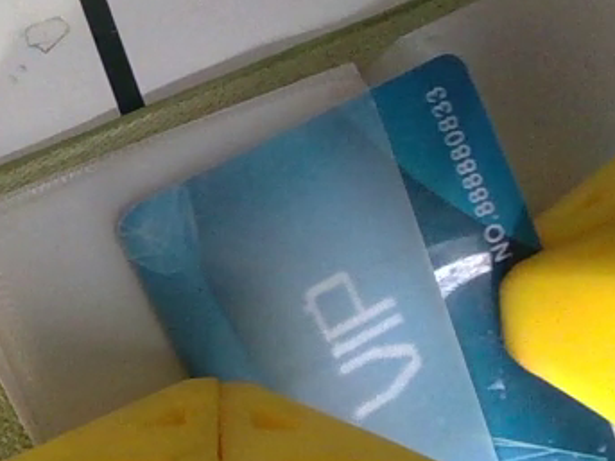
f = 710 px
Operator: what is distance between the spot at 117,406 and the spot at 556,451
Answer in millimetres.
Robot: 67
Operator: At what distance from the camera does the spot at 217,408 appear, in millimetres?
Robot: 84
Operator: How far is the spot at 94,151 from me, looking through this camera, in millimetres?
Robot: 92
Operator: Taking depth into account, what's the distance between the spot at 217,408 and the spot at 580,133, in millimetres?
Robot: 88
